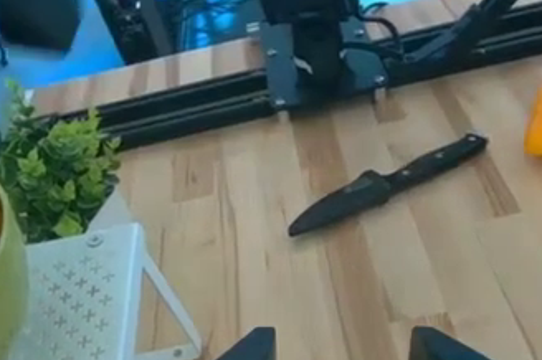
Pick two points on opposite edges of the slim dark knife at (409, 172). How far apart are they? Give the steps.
True size ≈ 18.7 cm
Opposite edges: (298, 217), (486, 143)
Apparent size = sqrt((486 - 298)^2 + (217 - 143)^2) = 202 px
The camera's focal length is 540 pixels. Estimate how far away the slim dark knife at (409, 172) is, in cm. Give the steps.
Distance from the camera = focal length * true size / apparent size = 540 * 18.7 / 202 = 50.0 cm
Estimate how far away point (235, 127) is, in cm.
59.8
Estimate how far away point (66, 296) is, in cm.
28.9
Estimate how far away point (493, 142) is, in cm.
50.6
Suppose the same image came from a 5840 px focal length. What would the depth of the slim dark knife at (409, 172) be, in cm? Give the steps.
Distance from the camera = focal length * true size / apparent size = 5840 * 18.7 / 202 = 540.6 cm
